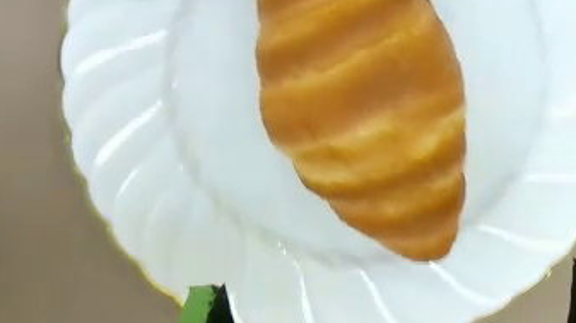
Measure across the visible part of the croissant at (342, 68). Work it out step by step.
True span ~ 6.5 cm
Edges: (259, 73), (457, 62)
Apparent span = sqrt((457 - 259)**2 + (73 - 62)**2) = 198 px
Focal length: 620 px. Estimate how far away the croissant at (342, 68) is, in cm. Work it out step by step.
Distance from the camera = focal length * true span / apparent span = 620 * 6.5 / 198 = 20.4 cm
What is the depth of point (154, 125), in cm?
22.1
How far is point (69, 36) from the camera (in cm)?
20.5
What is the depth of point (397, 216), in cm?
21.3
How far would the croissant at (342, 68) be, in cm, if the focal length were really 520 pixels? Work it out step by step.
Distance from the camera = focal length * true span / apparent span = 520 * 6.5 / 198 = 17.1 cm
